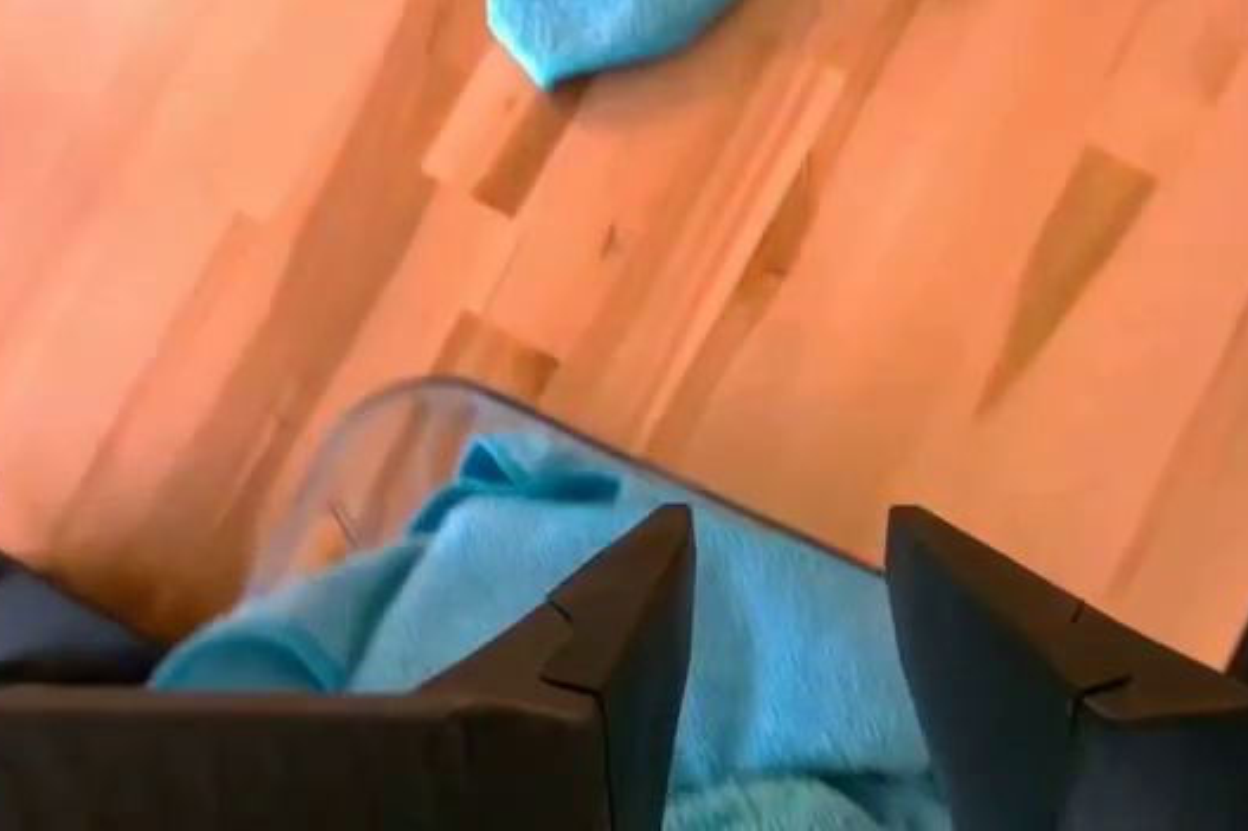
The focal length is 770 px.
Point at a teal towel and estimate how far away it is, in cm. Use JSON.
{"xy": [574, 27], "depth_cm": 28.9}
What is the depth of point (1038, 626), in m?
0.070
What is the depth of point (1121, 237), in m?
0.295
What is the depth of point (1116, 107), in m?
0.299
